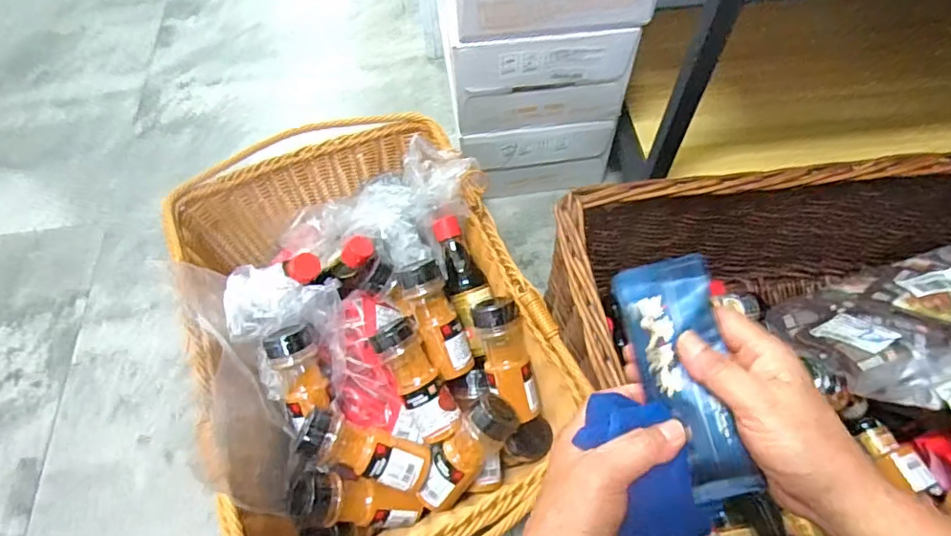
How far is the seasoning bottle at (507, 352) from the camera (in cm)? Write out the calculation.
Edge pixels: (492, 297), (522, 423)
Physical size ≈ 13.7 cm
Apparent size = sqrt((522 - 492)^2 + (423 - 297)^2) = 130 px
Focal length ≈ 550 px
Distance = focal length * physical size / apparent size = 550 * 13.7 / 130 = 58.0 cm
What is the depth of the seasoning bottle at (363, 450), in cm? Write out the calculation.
Edge pixels: (300, 428), (426, 477)
Physical size ≈ 13.2 cm
Apparent size = sqrt((426 - 300)^2 + (477 - 428)^2) = 135 px
Distance = focal length * physical size / apparent size = 550 * 13.2 / 135 = 53.8 cm
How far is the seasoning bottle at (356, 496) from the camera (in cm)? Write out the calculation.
Edge pixels: (288, 502), (423, 503)
Physical size ≈ 13.2 cm
Apparent size = sqrt((423 - 288)^2 + (503 - 502)^2) = 135 px
Distance = focal length * physical size / apparent size = 550 * 13.2 / 135 = 53.8 cm
